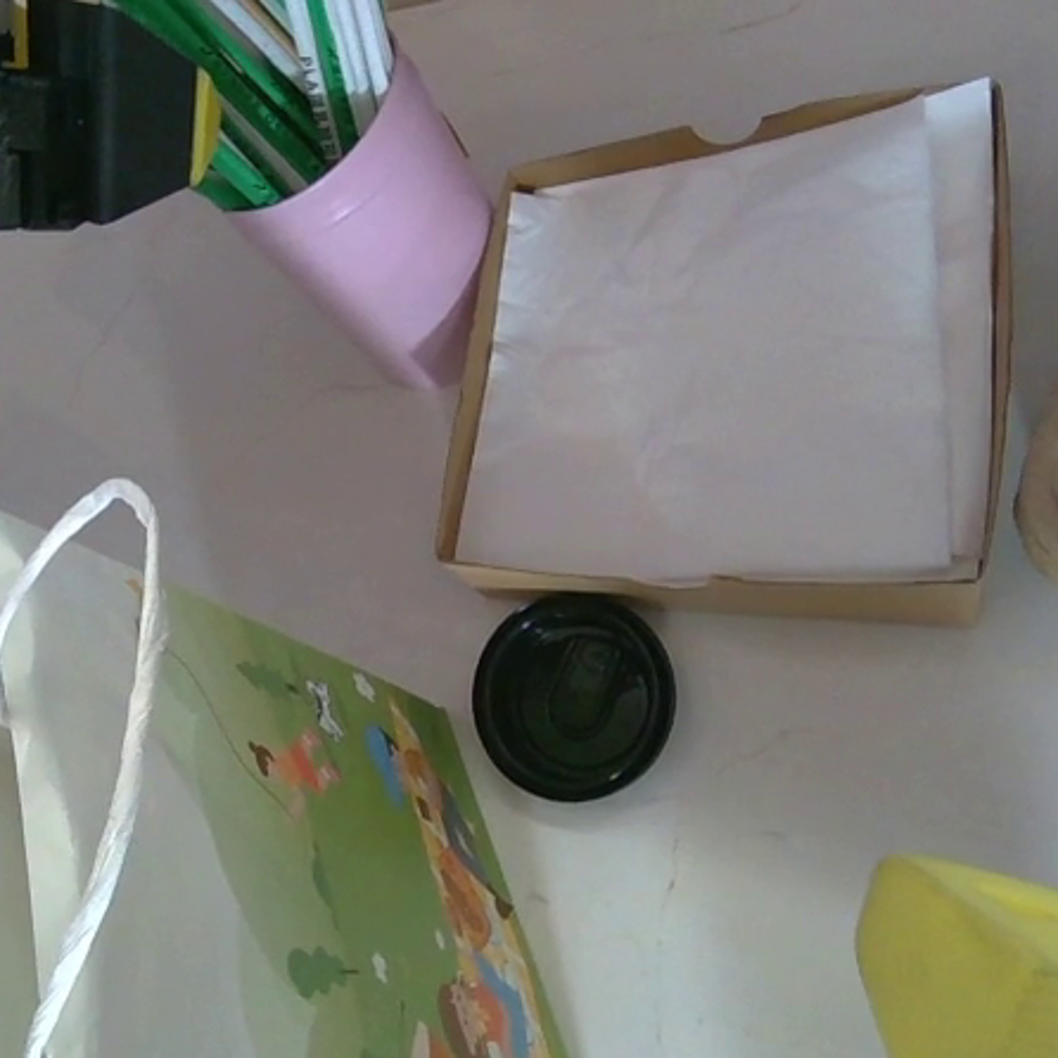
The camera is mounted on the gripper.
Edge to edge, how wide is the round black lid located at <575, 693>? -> around 9.0 centimeters
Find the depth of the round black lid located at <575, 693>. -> around 41.2 centimeters
